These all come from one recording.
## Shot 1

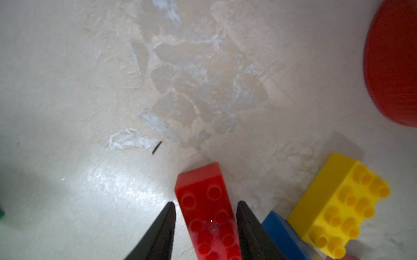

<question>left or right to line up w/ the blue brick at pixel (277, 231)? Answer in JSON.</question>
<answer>{"result": "right"}</answer>
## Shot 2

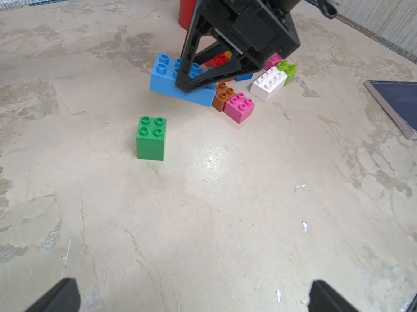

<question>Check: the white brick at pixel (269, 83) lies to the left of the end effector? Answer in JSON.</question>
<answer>{"result": false}</answer>
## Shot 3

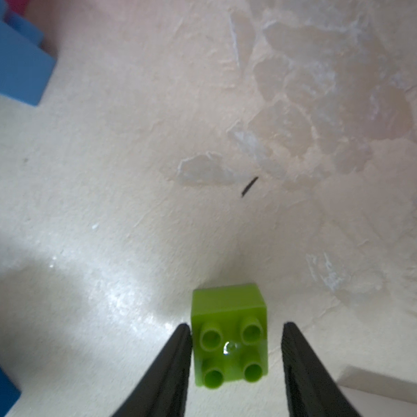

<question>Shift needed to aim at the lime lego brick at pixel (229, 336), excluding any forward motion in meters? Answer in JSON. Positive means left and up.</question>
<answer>{"left_m": 0.004, "up_m": 0.003}</answer>
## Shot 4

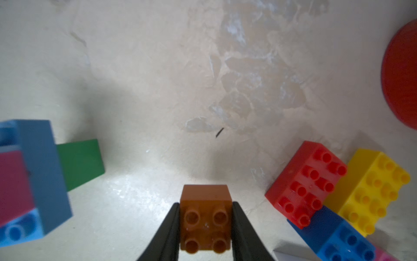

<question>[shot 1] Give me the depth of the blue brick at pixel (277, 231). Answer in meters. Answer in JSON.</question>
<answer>{"result_m": 0.106}</answer>
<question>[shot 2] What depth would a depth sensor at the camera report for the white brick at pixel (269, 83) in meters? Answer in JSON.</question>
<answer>{"result_m": 0.383}</answer>
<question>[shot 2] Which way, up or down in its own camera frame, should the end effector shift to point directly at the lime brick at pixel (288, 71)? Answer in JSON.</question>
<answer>{"result": "up"}</answer>
